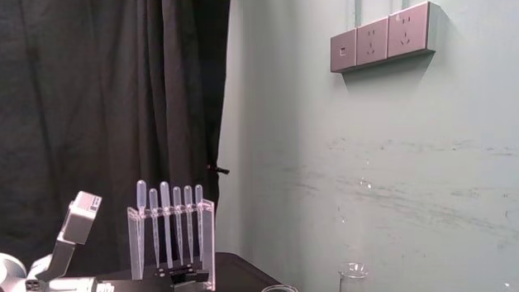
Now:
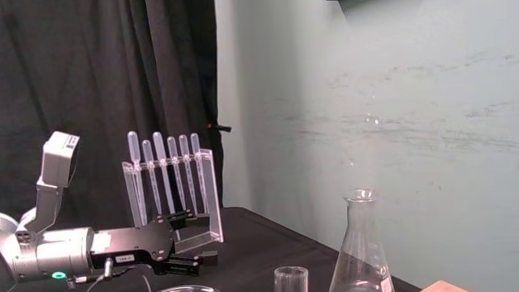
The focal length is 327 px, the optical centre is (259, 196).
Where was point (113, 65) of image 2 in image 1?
[124, 103]
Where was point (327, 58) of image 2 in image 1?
[327, 121]
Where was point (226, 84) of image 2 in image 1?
[229, 128]
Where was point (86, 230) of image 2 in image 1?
[91, 280]
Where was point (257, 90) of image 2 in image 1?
[258, 138]
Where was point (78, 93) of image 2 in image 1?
[86, 125]
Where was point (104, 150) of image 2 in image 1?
[103, 180]
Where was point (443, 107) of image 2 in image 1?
[431, 182]
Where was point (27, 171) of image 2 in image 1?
[23, 194]
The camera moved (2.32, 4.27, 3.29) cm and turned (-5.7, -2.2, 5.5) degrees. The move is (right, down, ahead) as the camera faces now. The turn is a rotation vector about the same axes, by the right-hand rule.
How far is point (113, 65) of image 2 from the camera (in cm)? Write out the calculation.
Same point in image 1: (124, 103)
Lens distortion: small
Corrected for the turn = (124, 103) rotated by (5.7, 2.2, -5.5) degrees = (125, 82)
Disparity in y = 82 - 65 = 17 px
Pixels from centre = 82 - 196 = -114 px
Depth = (focal length · move down - pixels from centre · move ahead) / disparity = (327 · 4.27 - (-114) · 3.29) / 17 = (1396.29 - (-375.06)) / 17 = 1771.35 / 17 = 104.2 cm
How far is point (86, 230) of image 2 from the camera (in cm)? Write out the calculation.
Same point in image 1: (91, 280)
Lens distortion: small
Corrected for the turn = (91, 280) rotated by (5.7, 2.2, -5.5) degrees = (117, 259)
Disparity in x = 117 - 86 = 31 px
Pixels from centre = 117 - 259 = -142 px
Depth = (focal length · move right - pixels from centre · move ahead) / disparity = (327 · 2.32 - (-142) · 3.29) / 31 = (758.64 - (-467.18)) / 31 = 1225.82 / 31 = 39.5 cm
